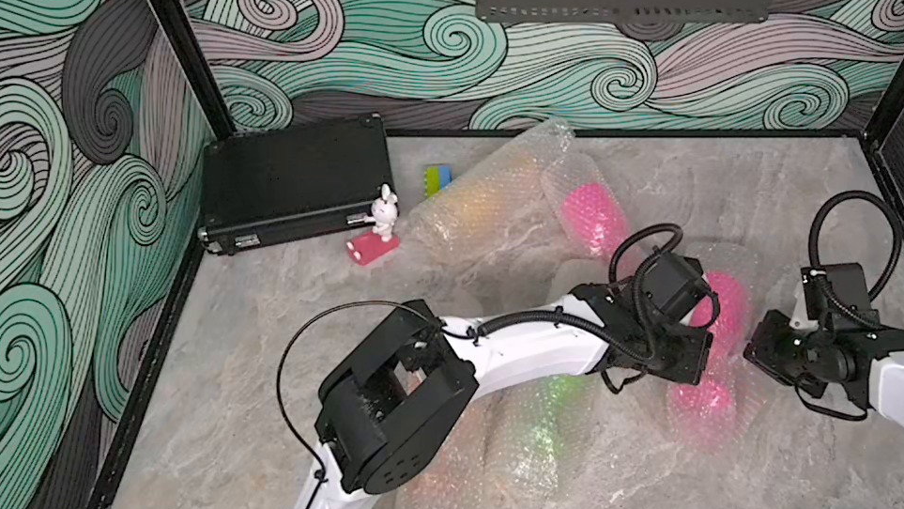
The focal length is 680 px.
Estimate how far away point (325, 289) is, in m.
1.026
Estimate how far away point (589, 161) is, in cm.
108.6
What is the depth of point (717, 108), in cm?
123.7
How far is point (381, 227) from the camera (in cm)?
104.2
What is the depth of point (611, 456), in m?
0.868
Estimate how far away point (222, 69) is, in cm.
117.1
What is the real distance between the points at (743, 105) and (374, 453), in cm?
95.8
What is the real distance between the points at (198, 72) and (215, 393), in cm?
53.3
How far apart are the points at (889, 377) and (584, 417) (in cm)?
37.9
